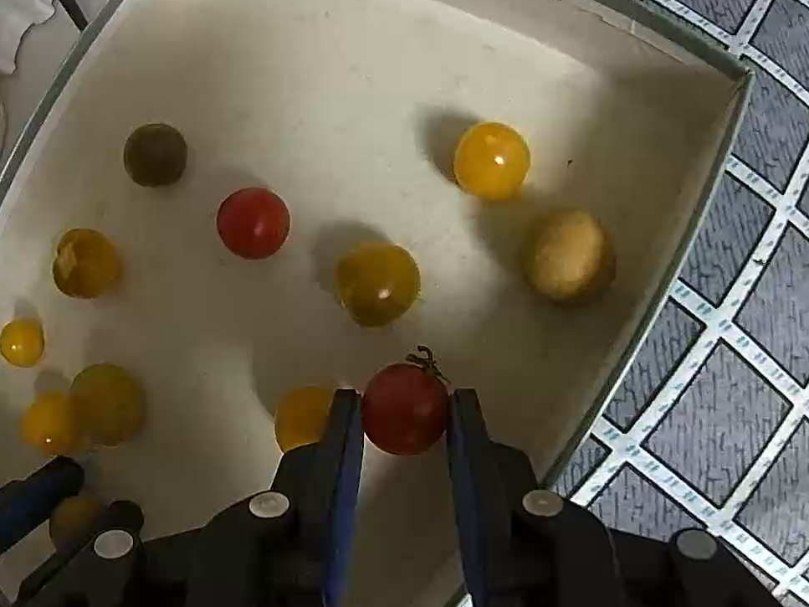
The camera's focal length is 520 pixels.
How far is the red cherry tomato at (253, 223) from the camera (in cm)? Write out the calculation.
Actual span ~ 2.0 cm
Opposite edges: (253, 187), (253, 259)
Span in the image = 259 - 187 = 72 px
Depth = focal length * actual span / span in the image = 520 * 2.0 / 72 = 14.4 cm
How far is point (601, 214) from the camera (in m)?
0.14
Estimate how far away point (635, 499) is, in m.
0.12
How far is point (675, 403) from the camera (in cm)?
12.4
